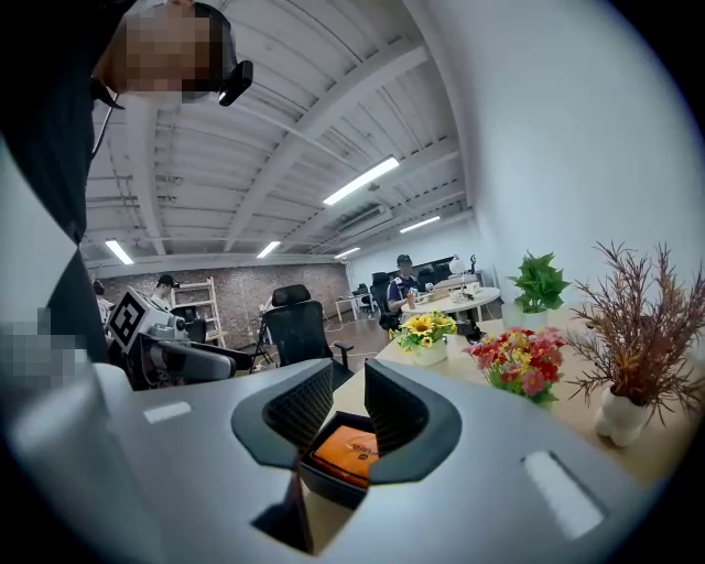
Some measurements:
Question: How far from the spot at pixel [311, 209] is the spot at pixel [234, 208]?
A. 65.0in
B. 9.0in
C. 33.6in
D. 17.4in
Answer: A

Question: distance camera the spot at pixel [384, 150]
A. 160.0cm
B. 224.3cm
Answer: B

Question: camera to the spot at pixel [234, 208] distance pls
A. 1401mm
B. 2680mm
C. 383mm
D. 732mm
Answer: B

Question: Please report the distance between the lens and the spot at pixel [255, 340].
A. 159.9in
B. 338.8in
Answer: A

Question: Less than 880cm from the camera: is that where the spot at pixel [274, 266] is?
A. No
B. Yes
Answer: B

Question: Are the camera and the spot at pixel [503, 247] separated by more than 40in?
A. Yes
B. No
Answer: A

